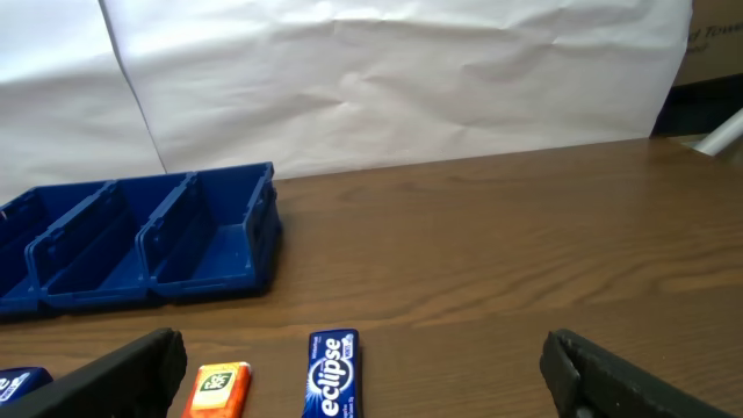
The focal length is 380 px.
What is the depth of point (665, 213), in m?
0.438
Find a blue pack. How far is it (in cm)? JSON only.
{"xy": [333, 370], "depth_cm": 26.6}
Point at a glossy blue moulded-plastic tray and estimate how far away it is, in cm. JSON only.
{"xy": [124, 239], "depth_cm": 46.0}
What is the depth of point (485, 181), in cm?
55.1
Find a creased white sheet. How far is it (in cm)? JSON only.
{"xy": [337, 85], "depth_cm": 55.1}
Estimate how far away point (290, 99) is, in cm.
55.6
